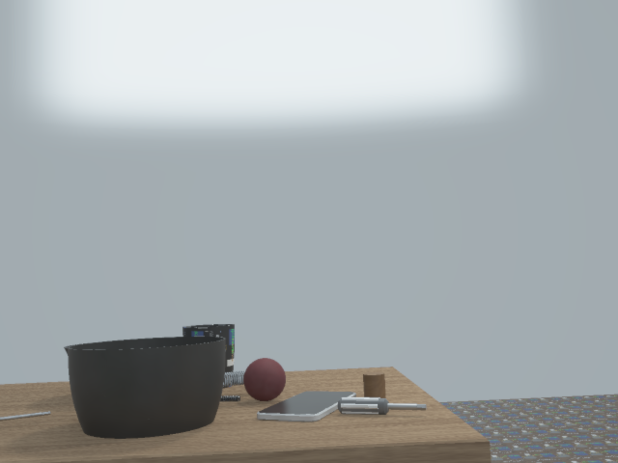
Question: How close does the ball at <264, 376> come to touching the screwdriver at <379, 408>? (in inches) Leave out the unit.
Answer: 4

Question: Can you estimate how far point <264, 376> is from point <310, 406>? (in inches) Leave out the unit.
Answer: 4

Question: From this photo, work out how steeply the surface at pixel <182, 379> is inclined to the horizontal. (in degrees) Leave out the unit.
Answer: 85

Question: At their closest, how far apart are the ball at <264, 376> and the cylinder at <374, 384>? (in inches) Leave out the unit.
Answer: 4

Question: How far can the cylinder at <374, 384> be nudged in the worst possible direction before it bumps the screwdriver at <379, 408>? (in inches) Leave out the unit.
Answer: 3

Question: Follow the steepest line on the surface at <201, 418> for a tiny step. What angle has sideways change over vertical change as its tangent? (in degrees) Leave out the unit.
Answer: 20

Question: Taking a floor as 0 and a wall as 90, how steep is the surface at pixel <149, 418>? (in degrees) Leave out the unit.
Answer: 74

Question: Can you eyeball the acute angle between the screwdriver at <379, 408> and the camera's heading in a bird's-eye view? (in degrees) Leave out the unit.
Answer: 71

